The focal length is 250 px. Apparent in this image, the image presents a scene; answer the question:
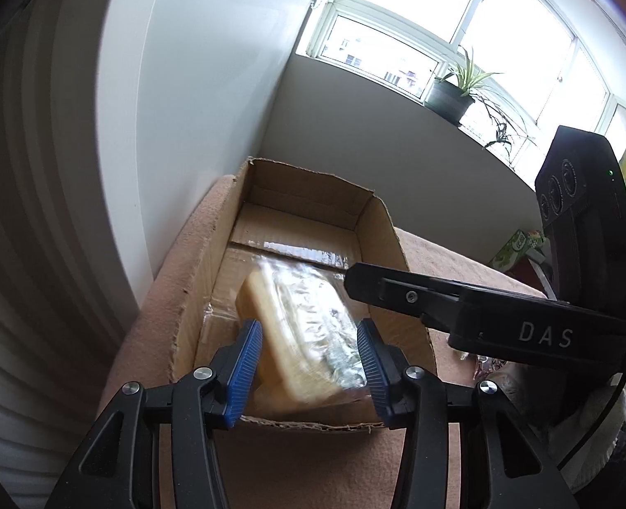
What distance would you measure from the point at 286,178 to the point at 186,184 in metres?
0.116

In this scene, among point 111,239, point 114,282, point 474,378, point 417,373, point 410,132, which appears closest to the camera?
point 417,373

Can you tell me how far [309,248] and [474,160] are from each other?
760 mm

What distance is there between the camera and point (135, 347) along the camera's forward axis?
151 millimetres

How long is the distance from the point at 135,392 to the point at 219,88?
27.7 cm

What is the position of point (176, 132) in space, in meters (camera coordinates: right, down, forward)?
(-0.110, -0.099, 0.167)

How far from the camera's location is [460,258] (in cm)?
41.3

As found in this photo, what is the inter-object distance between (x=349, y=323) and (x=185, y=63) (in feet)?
0.760

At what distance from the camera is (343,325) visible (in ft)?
0.599

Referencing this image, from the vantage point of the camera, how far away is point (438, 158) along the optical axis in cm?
71.2

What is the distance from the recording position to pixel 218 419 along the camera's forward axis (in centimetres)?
6.0

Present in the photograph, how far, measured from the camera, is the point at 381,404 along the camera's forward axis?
72mm

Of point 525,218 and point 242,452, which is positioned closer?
point 242,452

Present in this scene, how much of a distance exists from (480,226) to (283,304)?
1013mm

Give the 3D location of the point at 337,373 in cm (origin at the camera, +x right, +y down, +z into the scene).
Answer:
(1.6, 7.7, 15.2)

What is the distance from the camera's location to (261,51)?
293 millimetres

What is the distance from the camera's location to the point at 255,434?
139 millimetres

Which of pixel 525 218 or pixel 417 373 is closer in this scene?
pixel 417 373

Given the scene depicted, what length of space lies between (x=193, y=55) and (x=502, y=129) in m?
0.729

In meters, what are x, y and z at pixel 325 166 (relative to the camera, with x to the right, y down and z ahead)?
(0.038, -0.276, 0.759)

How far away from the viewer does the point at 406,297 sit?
9.2 cm

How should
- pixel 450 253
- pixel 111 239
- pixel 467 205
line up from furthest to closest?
1. pixel 467 205
2. pixel 450 253
3. pixel 111 239
